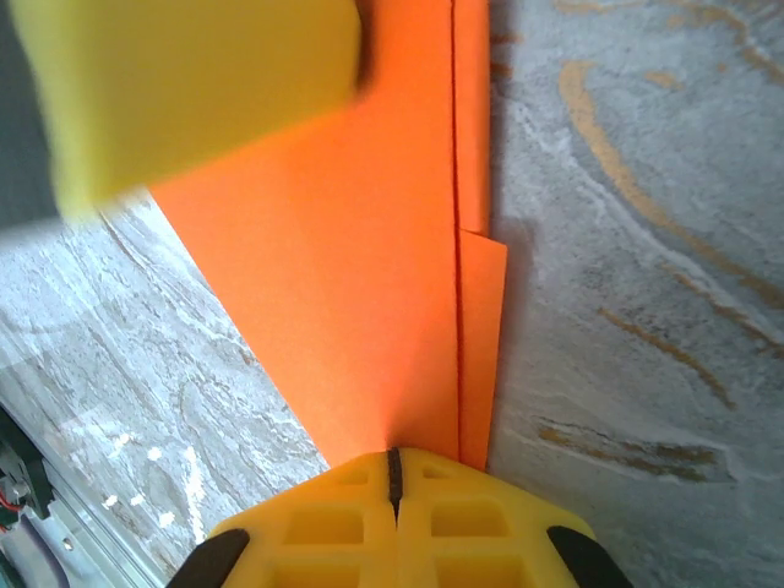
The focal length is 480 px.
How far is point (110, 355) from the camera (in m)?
0.172
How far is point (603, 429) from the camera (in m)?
0.067
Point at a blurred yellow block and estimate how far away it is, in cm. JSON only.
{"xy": [184, 85], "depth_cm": 4.8}
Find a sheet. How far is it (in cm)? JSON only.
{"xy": [355, 268], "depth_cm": 8.0}
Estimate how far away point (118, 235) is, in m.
0.136
